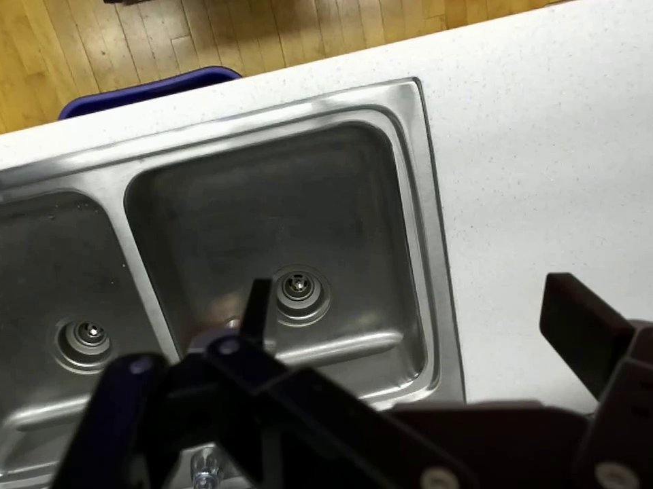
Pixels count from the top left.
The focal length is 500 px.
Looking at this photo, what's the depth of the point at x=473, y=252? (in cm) ~70.2 centimeters
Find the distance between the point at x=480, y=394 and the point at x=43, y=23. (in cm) ~175.0 centimeters
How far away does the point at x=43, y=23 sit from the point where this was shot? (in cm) ~163.8 centimeters
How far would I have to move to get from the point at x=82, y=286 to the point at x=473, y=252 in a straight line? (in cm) ~61.6 centimeters
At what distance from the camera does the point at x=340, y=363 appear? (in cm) ~84.1 centimeters
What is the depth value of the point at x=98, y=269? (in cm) ~79.7 centimeters
